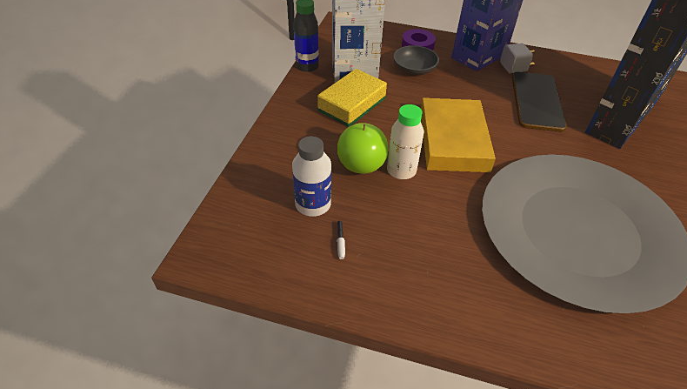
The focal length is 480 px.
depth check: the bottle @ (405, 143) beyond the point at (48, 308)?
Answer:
No.
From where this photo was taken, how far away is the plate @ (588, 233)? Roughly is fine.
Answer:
From where the picture was taken, the plate @ (588, 233) is about 63 cm away.
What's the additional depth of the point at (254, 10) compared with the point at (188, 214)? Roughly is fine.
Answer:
Relative to the camera, the point at (254, 10) is deeper than the point at (188, 214) by 87 cm.
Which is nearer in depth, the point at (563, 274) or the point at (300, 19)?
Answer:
Looking at the point at (563, 274) and the point at (300, 19), the camera sits closer to the point at (563, 274).
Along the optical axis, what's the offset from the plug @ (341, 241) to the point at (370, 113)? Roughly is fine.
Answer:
The distance from the camera to the point at (370, 113) minus the distance to the plug @ (341, 241) comes out to 19 cm.
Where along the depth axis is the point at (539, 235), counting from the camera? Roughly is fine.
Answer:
The z-distance from the camera to the point at (539, 235) is 63 cm.
